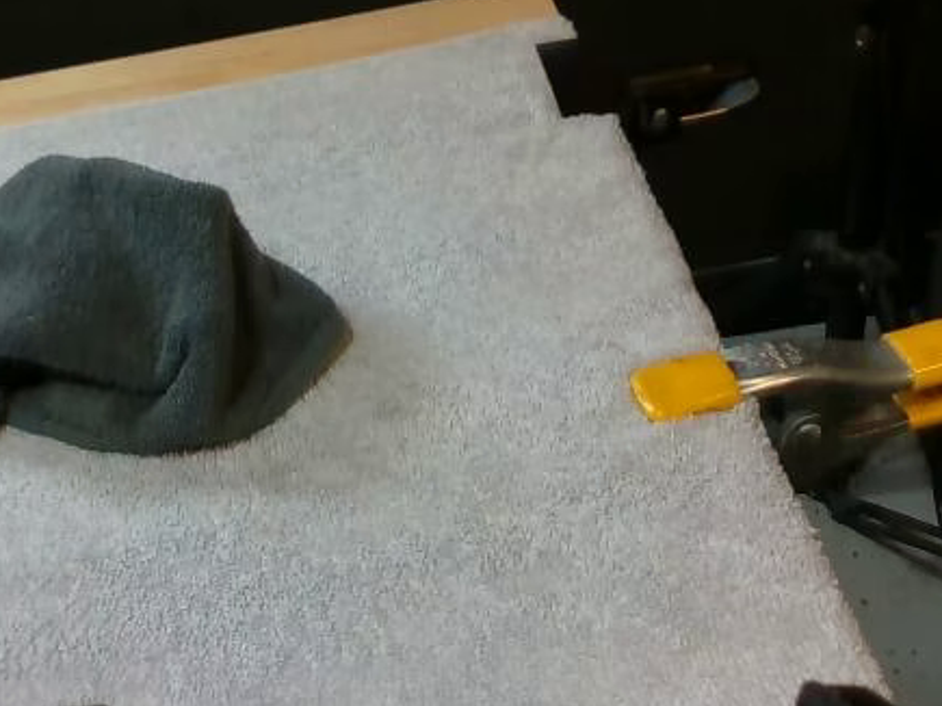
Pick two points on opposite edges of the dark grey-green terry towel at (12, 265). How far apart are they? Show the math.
Actual span ≈ 9.5 cm
Opposite edges: (12, 178), (12, 425)
Apparent span = 425 - 178 = 247 px
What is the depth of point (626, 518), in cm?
41.7
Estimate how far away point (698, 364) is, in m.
0.457
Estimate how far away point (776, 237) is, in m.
1.047
